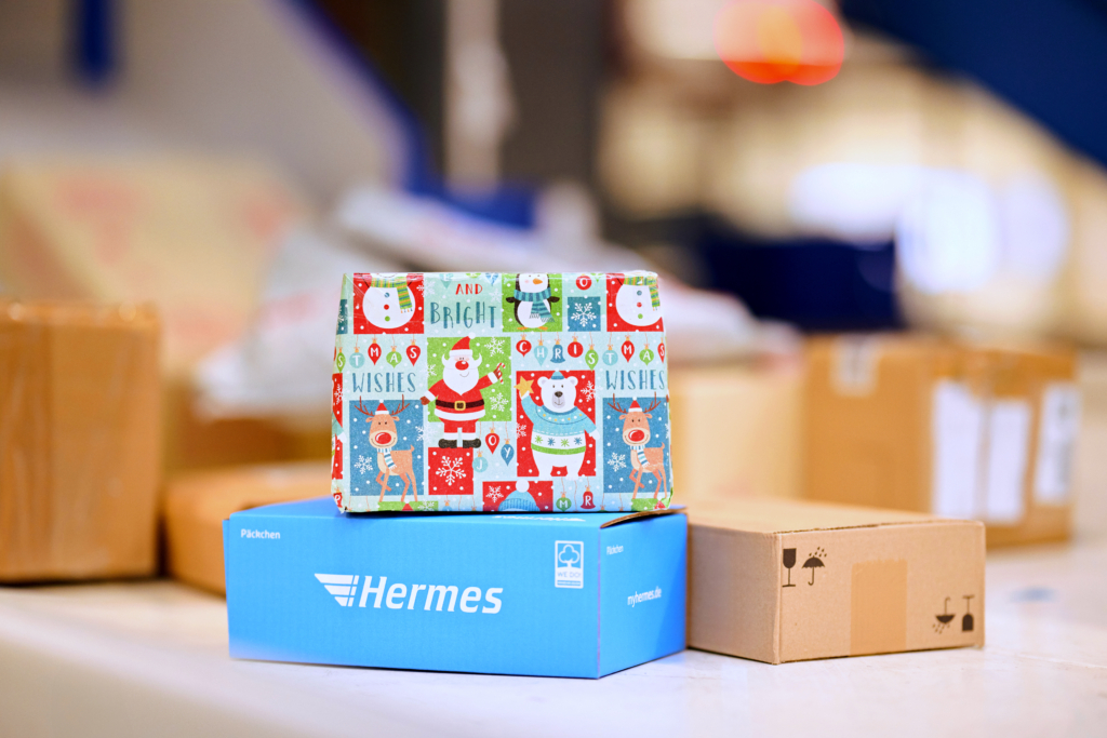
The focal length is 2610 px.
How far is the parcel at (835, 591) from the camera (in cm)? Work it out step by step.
Edge pixels: (687, 580), (984, 580)
Real span ≈ 22.5 cm
Span in pixels = 984 - 687 = 297 px
Distance = focal length · real span / span in pixels = 2610 · 22.5 / 297 = 197.7 cm
